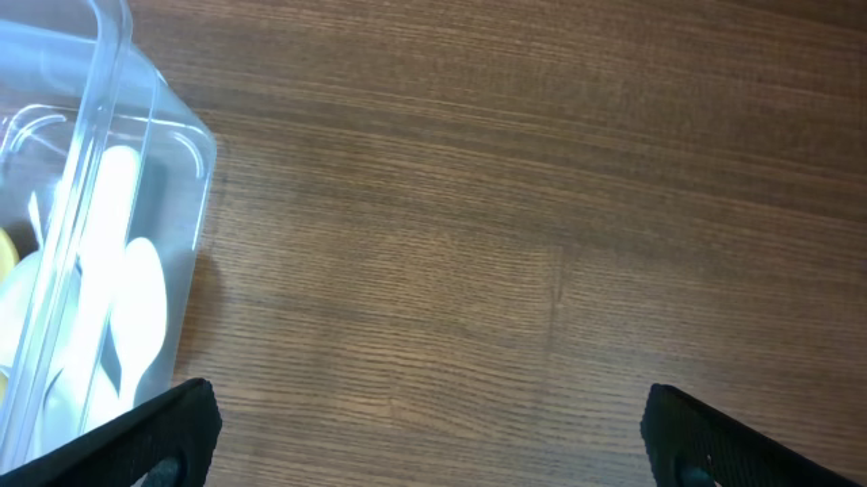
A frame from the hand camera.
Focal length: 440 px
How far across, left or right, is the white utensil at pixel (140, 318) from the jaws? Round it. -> 0.13 m to the left
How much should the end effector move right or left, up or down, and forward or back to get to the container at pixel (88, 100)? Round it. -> 0.10 m to the left, 0.06 m up, 0.06 m forward
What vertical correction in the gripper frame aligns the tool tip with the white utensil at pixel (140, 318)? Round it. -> 0.04 m down
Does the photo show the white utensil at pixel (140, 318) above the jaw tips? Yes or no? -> yes
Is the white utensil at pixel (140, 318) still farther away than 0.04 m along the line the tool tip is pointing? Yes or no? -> yes
